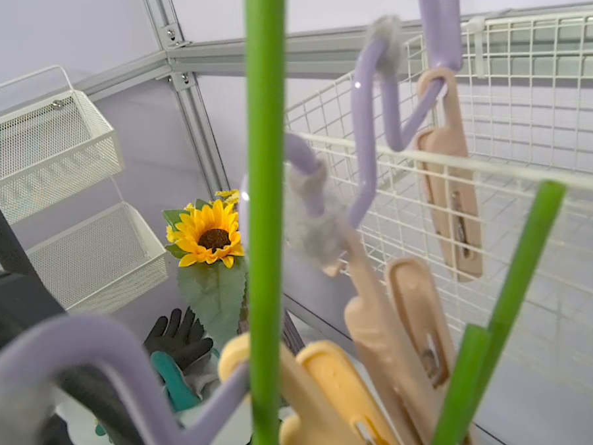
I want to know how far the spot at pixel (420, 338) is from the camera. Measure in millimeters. 117 millimeters
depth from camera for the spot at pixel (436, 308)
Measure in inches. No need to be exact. 5 inches
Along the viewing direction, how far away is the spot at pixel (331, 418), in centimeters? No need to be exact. 9 centimeters
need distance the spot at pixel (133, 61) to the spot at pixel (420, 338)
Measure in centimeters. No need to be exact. 66 centimeters
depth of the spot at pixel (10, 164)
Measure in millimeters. 572 millimeters
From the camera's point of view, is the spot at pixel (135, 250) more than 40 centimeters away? Yes
